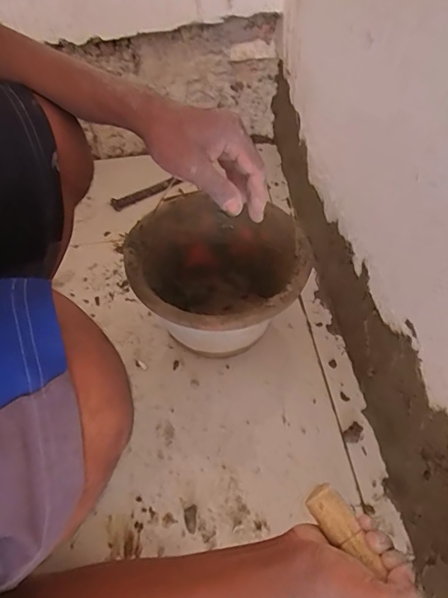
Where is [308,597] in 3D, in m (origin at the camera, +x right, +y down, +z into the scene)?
(0.070, 0.246, 0.376)

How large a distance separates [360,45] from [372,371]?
1.342 feet

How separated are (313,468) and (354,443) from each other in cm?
6.6

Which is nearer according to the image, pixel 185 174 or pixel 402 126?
pixel 185 174

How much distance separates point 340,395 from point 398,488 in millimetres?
142

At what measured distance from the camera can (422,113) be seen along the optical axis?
0.440m

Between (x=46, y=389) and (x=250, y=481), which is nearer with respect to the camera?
(x=46, y=389)

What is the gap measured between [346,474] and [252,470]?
12.2 cm

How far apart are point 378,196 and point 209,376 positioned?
0.348 meters

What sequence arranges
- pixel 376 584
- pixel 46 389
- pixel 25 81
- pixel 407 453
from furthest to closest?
pixel 407 453 → pixel 25 81 → pixel 376 584 → pixel 46 389

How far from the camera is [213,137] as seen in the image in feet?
1.295

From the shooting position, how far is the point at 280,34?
915 mm

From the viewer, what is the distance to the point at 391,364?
1.839ft

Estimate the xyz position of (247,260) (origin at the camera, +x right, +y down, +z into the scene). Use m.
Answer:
(0.039, -0.064, 0.762)

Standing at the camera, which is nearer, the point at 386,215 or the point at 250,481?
the point at 386,215

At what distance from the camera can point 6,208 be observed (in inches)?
16.36

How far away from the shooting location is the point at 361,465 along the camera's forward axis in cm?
59.8

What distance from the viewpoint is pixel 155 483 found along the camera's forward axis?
594mm

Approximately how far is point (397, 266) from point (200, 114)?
0.274m

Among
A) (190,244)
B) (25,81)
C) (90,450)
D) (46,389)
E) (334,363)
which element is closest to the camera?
(46,389)

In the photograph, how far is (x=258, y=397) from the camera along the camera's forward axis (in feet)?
2.185

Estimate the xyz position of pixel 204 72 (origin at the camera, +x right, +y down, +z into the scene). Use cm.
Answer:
(-4.1, -48.0, 97.1)

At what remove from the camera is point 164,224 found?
72.3 centimetres
